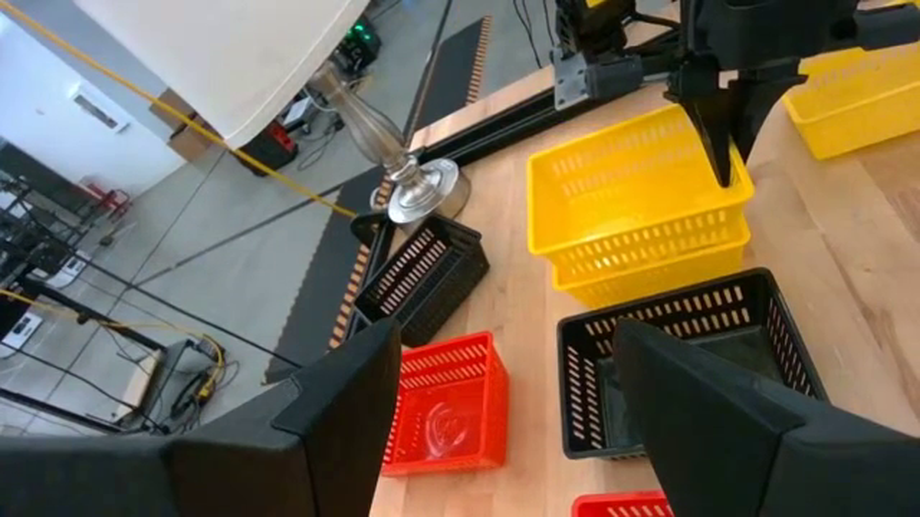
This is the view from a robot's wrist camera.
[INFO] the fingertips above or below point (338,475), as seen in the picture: above
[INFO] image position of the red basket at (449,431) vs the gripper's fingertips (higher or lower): lower
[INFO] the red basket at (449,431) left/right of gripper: left
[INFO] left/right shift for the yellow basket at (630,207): 14.9 centimeters right
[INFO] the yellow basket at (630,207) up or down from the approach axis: down
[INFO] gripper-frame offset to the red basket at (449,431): 2.5 centimeters left / 24.3 centimeters down / 26.1 centimeters forward
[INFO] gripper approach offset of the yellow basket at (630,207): 34.3 centimeters
